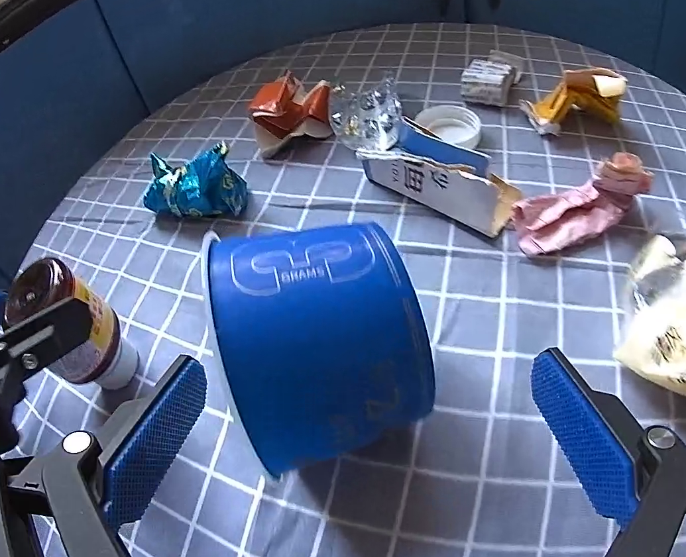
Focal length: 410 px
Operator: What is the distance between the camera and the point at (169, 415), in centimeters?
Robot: 9.3 cm
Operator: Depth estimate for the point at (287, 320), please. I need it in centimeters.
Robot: 9.6 cm
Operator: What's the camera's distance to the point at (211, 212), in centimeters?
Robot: 22.9 cm
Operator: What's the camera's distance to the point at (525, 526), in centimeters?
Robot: 11.7 cm
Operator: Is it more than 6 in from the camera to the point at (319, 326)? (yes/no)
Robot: no
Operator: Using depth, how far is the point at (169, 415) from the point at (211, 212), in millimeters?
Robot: 158 mm
